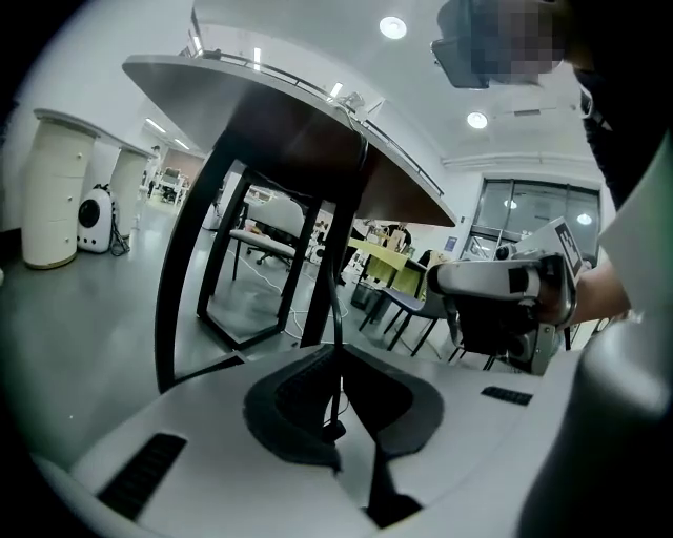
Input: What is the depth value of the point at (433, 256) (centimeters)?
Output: 411.5 cm
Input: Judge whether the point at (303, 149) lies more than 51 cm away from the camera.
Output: No
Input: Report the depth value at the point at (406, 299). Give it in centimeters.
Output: 105.3 cm
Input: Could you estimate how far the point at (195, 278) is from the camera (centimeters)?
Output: 90.9 cm
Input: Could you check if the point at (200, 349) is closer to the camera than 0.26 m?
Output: No
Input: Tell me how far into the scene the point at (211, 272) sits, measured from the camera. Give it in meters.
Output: 0.587 m
